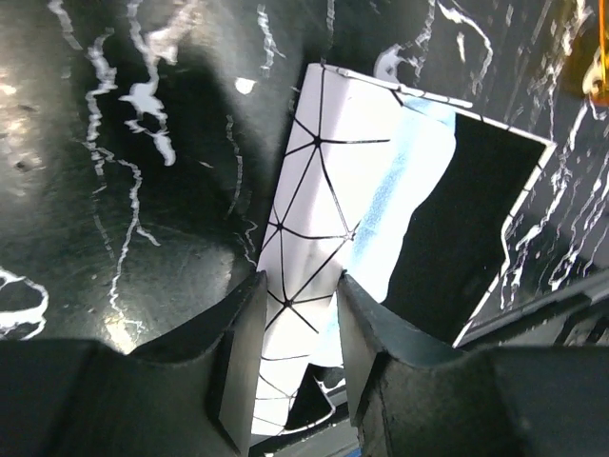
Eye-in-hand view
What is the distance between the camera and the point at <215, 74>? Roughly 11.5 cm
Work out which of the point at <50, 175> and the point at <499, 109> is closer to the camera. The point at <50, 175>
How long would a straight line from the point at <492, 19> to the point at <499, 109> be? Roughly 4.2 cm
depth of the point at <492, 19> Roughly 14.7 cm
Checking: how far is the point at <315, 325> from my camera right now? Roughly 15.0 cm
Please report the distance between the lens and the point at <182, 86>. Roughly 11.3 cm
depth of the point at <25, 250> Roughly 11.8 cm
